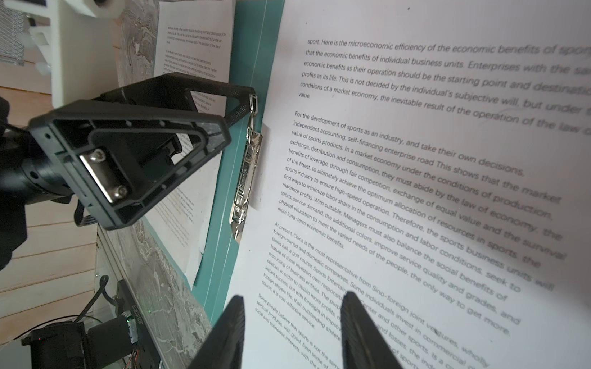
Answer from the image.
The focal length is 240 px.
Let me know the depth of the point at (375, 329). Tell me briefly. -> Around 7.6 centimetres.
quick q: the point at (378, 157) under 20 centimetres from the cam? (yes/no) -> yes
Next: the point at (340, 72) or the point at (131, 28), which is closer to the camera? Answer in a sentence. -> The point at (340, 72) is the nearer one.
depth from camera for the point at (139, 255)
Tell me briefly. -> Depth: 42.3 centimetres.
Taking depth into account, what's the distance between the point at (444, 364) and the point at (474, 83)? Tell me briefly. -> Best guess: 13.0 centimetres.
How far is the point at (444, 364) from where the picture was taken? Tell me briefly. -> Roughly 13.0 centimetres.
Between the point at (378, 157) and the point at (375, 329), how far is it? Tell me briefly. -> Somewhere around 9.0 centimetres.
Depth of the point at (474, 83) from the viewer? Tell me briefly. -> Roughly 11.1 centimetres.
